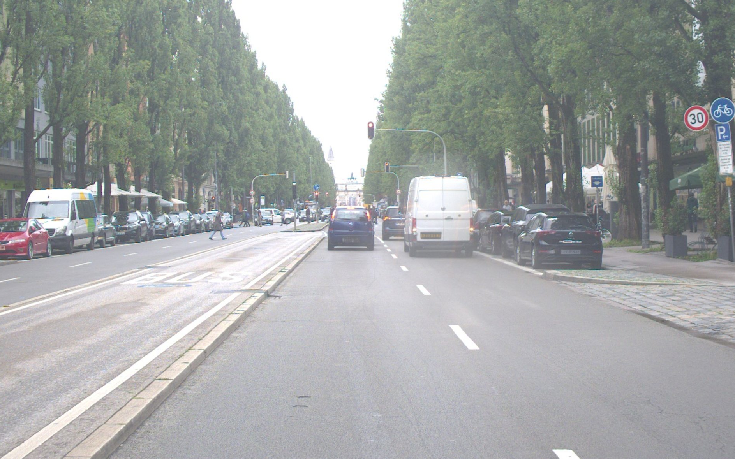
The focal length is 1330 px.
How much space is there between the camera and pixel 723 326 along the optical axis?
1665 centimetres

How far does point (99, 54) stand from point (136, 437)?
2763 inches

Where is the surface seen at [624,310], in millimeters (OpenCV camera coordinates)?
(3793, 1189, 19711)

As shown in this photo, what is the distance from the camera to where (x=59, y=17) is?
61076 millimetres

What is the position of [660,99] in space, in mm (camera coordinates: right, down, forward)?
(8280, -3646, 37774)

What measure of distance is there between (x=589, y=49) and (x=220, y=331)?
24038 millimetres

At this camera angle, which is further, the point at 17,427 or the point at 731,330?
the point at 731,330

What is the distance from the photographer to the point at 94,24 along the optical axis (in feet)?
226

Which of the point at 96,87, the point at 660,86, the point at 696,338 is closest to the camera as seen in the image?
the point at 696,338

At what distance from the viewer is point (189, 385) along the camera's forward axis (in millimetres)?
11173

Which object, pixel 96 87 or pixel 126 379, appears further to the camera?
pixel 96 87

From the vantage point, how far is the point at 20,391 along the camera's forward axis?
10.4 metres

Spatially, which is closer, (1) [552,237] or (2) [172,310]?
(2) [172,310]

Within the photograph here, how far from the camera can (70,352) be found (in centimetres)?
1304

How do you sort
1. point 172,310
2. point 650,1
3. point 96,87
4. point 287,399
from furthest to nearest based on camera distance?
point 96,87, point 650,1, point 172,310, point 287,399

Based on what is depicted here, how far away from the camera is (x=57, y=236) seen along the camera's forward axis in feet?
157

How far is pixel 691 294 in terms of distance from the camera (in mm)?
21955

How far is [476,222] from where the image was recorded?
41083mm

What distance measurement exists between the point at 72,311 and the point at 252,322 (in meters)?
2.82

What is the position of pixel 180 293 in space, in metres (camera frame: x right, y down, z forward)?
(-3.05, 1.05, 21.80)

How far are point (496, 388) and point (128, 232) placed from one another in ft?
188

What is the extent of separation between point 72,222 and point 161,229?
19956 mm

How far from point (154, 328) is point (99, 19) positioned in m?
55.5
